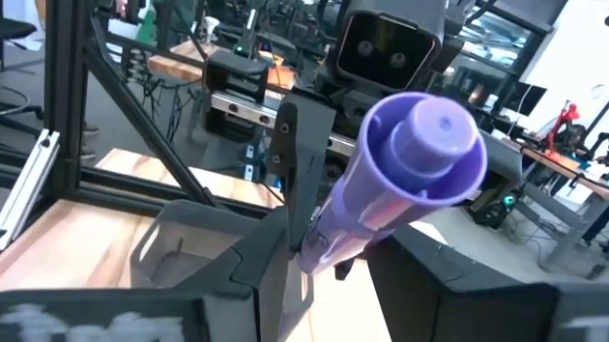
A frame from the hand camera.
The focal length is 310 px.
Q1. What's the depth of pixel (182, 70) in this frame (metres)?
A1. Roughly 1.370 m.

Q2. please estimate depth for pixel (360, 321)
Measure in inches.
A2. Roughly 17.6 in.

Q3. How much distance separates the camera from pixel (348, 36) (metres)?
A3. Roughly 0.161 m.

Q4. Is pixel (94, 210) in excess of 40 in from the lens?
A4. No.

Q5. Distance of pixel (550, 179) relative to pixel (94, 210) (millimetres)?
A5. Roughly 4051 mm.

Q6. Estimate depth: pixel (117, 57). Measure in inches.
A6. Roughly 54.7 in.

